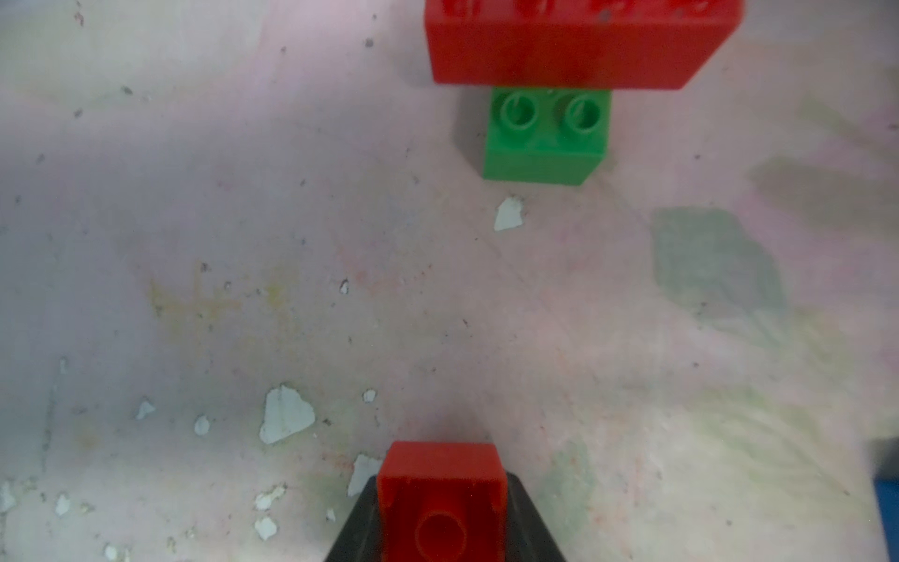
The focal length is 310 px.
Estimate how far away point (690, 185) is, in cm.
9.4
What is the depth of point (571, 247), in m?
0.098
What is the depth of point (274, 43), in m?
0.107
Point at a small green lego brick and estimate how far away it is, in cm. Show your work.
Position in the image: (548, 129)
Endpoints: (487, 130), (607, 139)
Span in the image = √((607 - 487)² + (139 - 130)²) = 120 px
Physical span ≈ 2.9 cm
Distance = focal length · physical span / span in the image = 310 · 2.9 / 120 = 7.5 cm
